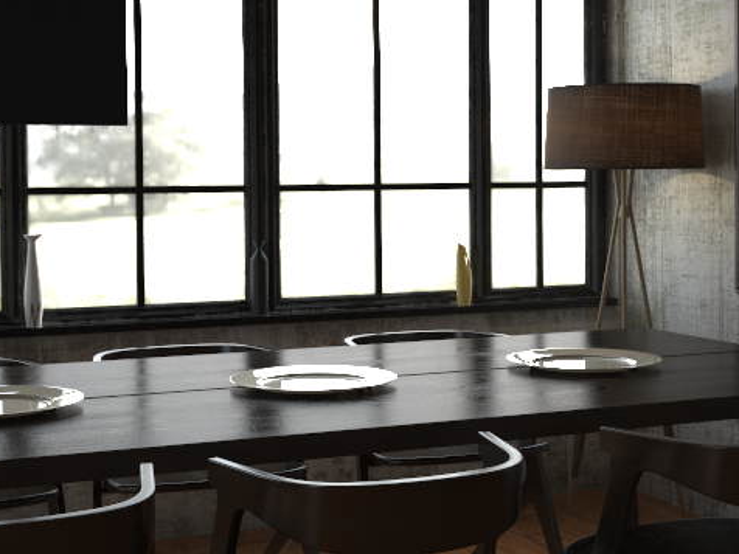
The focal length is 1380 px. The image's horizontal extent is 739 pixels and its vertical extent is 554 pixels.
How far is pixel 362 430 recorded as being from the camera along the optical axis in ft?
11.9

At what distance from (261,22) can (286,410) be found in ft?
9.87

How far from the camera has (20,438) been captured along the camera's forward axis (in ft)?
11.6

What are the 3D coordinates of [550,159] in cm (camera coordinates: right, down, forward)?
(84, -55, 636)

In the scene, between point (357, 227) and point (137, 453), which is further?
point (357, 227)

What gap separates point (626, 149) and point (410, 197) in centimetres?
121

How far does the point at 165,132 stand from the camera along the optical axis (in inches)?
249

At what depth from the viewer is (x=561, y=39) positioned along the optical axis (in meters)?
7.11

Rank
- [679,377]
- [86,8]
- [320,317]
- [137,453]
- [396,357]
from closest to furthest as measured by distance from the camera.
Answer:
[137,453] → [679,377] → [396,357] → [86,8] → [320,317]

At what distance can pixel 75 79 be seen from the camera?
6.07 meters

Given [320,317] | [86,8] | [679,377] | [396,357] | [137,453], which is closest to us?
[137,453]

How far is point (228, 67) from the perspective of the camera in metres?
6.43

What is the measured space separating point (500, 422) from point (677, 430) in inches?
131

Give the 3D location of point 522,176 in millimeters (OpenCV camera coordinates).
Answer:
(789, -522, 7078)

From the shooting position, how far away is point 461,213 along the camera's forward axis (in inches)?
274

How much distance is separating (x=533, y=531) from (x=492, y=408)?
270 cm

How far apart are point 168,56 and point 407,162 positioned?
4.29 feet

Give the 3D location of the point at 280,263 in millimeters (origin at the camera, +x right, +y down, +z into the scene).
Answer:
(-427, -69, 6595)

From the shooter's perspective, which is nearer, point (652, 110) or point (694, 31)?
point (652, 110)

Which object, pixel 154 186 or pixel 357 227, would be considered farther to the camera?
pixel 357 227

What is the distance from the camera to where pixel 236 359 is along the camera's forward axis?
497cm

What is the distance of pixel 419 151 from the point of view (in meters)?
6.84

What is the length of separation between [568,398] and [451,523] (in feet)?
3.43
